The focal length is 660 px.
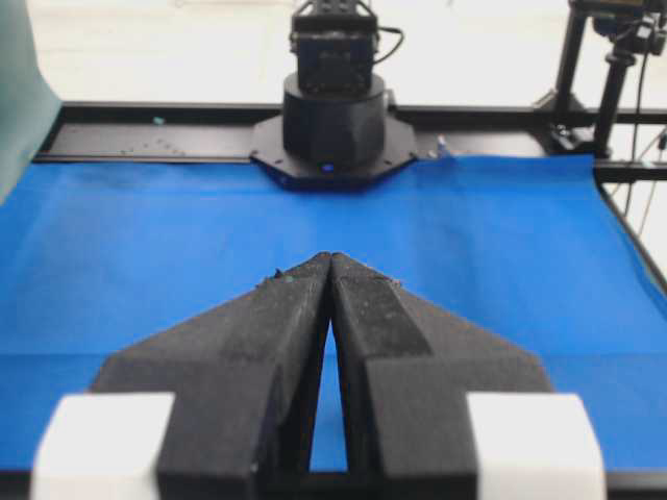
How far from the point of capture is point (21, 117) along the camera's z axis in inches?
32.34

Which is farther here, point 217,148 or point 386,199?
point 217,148

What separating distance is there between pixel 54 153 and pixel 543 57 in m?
2.586

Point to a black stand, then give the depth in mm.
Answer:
(614,72), 828 mm

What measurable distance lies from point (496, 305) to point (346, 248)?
53.0 centimetres

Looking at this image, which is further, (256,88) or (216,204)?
(256,88)

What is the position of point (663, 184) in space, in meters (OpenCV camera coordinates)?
(0.409, -0.073, 0.791)

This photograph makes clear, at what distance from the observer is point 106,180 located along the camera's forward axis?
0.772 m

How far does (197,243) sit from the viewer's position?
675 mm

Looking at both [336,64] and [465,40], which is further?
[465,40]

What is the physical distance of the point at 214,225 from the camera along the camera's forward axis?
70.3 cm

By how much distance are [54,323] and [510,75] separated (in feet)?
9.335

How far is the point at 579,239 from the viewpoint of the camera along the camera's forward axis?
68.9 centimetres

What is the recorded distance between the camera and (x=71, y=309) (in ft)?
0.386

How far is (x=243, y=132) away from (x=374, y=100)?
0.221 m

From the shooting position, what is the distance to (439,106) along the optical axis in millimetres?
947

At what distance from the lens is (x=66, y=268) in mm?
640

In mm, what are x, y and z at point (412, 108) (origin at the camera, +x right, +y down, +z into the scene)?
(128, -193, 938)
